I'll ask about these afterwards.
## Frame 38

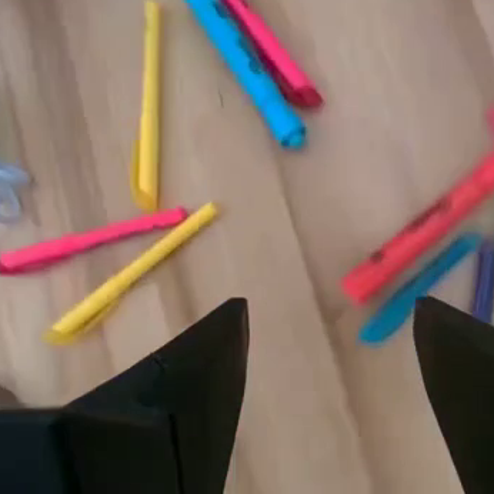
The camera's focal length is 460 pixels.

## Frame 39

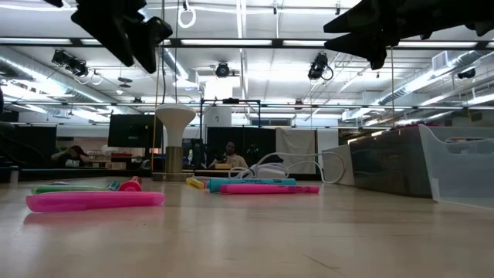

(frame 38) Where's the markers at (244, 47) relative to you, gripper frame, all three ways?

left 4.0cm, up 7.0cm and forward 19.8cm

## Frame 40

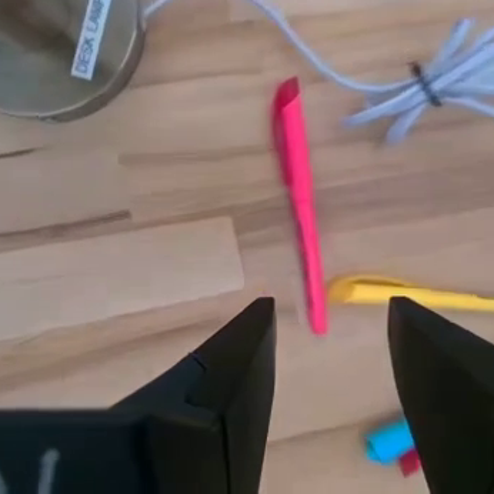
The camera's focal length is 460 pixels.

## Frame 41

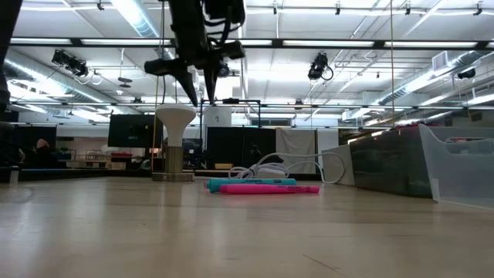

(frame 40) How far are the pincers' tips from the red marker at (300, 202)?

14.1cm

